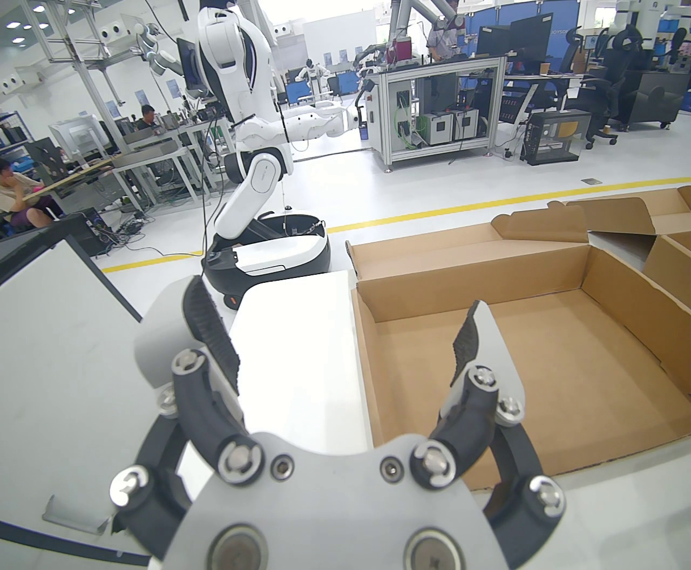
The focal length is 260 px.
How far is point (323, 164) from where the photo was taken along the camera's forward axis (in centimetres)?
340.0

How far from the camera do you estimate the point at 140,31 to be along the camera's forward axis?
248.7 centimetres

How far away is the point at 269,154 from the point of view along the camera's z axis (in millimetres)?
1175

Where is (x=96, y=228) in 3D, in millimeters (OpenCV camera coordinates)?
(-2480, -618, 2543)

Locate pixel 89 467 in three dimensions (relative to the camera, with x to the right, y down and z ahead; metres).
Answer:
(-0.380, 0.276, 0.361)

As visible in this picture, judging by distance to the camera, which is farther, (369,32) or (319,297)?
(369,32)

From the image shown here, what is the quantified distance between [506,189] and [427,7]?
7.222 feet

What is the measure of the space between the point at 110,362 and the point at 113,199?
12.880ft

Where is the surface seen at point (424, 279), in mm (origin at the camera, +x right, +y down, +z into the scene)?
(115, -11, 336)

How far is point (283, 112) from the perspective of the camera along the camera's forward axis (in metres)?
1.027

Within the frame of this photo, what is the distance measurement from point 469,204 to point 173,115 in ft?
12.642

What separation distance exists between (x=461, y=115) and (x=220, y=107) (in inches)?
106.37

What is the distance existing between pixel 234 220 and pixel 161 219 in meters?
2.302

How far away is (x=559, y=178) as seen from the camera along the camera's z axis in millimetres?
2126

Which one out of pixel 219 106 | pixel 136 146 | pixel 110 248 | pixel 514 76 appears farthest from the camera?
pixel 136 146

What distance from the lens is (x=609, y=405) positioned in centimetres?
22.6

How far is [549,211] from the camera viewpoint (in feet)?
1.277

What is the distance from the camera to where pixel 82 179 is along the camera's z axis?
9.243 ft

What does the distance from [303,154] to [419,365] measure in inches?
167.88

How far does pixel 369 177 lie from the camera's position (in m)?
2.789

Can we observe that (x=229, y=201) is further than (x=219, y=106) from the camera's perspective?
Yes

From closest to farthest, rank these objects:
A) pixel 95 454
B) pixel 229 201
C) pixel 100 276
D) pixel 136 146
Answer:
pixel 95 454
pixel 100 276
pixel 229 201
pixel 136 146

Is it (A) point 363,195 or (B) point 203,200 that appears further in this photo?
(B) point 203,200
